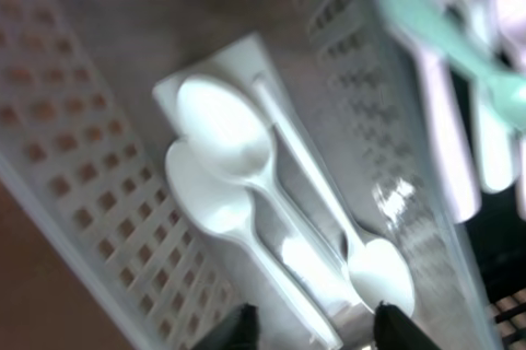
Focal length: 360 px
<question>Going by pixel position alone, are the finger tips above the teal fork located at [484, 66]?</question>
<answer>no</answer>
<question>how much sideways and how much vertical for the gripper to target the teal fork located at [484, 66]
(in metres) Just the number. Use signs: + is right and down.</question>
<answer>[+0.089, -0.053]</answer>
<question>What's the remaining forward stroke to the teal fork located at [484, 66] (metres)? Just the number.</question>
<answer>0.121</answer>
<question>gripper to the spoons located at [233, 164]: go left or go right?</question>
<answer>left</answer>
